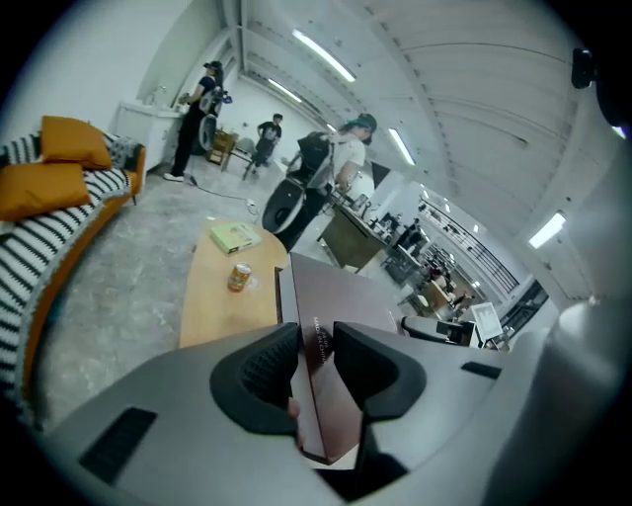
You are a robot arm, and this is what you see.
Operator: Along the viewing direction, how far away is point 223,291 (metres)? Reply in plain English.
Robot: Point 223,291 sits about 0.5m away.
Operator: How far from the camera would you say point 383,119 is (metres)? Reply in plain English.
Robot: I'd estimate 2.8m.
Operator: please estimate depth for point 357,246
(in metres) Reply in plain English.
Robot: The depth is 2.0m.
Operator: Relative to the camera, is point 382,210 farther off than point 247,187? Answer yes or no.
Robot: Yes.
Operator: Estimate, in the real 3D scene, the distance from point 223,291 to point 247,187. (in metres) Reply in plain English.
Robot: It's about 3.0m.
